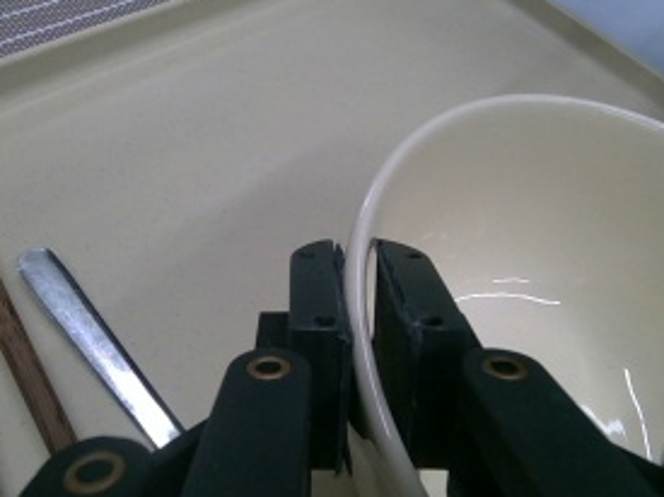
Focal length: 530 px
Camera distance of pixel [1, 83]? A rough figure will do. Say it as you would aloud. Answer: sixteen centimetres
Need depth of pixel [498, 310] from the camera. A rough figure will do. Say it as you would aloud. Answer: seventeen centimetres
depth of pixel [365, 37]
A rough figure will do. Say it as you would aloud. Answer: twenty-three centimetres
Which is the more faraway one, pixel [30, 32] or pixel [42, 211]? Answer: pixel [30, 32]
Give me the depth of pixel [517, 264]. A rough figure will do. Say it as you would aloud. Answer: seventeen centimetres
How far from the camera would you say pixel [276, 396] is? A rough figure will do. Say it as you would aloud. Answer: six centimetres
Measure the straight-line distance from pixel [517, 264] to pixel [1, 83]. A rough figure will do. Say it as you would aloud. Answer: seventeen centimetres
